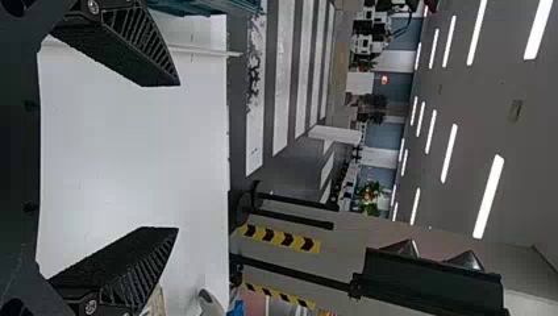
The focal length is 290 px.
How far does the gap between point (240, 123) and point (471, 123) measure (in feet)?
14.216

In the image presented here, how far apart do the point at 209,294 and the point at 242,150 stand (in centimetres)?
195.4

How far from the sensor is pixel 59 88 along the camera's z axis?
1.133 feet

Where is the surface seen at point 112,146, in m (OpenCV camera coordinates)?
(-0.251, -0.015, 0.427)

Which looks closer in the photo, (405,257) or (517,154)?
(405,257)

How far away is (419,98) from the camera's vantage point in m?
10.876

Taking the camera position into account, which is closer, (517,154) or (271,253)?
(271,253)

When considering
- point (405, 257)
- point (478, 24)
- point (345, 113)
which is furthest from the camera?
point (345, 113)

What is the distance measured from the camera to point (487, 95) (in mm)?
4291

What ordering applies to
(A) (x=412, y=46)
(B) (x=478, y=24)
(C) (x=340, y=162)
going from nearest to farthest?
(B) (x=478, y=24) → (C) (x=340, y=162) → (A) (x=412, y=46)

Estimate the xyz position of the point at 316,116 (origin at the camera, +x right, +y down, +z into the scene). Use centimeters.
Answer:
(73.0, -78.5, 559.1)

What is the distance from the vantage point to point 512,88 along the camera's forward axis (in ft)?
11.608

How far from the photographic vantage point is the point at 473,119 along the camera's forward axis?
15.662ft

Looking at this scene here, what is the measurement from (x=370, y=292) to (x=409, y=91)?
1335.9cm

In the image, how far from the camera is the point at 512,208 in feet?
10.179

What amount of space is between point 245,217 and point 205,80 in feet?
7.626

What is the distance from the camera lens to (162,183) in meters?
0.544

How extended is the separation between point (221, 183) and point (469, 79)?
606.2 centimetres

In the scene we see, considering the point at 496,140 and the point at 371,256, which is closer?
the point at 371,256

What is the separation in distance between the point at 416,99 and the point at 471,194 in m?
8.224

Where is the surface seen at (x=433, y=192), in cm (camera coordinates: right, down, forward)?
(363.1, 85.3, 667.5)

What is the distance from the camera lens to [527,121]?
3.105 meters

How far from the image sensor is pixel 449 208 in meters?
5.277
